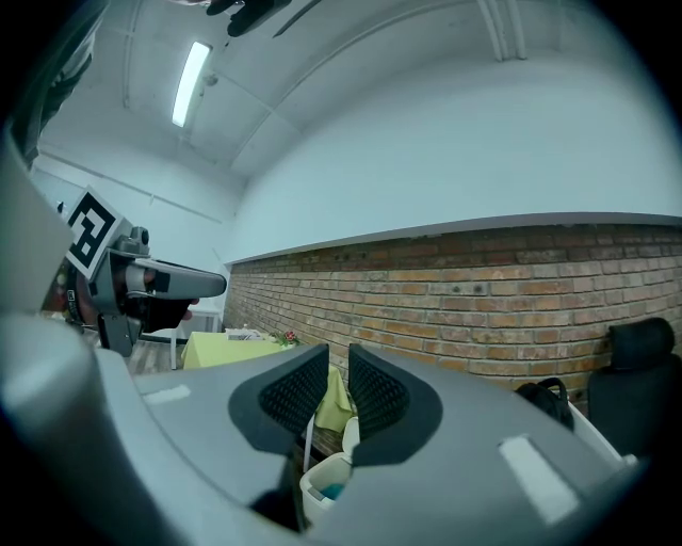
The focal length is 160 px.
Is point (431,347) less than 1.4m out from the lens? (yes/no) yes
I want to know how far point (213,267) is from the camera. about 2.226m
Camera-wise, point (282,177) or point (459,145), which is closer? point (459,145)
